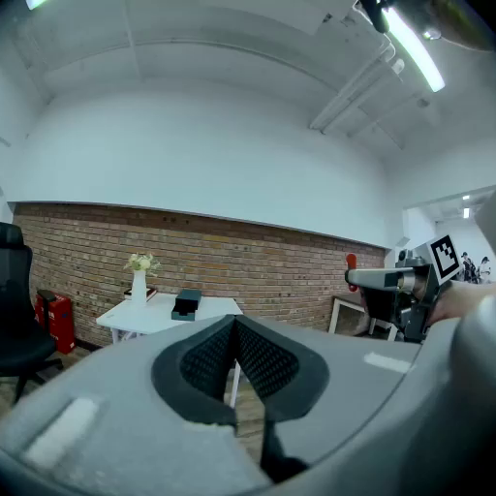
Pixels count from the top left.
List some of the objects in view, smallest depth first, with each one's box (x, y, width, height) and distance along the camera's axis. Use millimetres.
- white vase: [132, 270, 15, 36]; 773 mm
- black box: [171, 290, 31, 31]; 895 mm

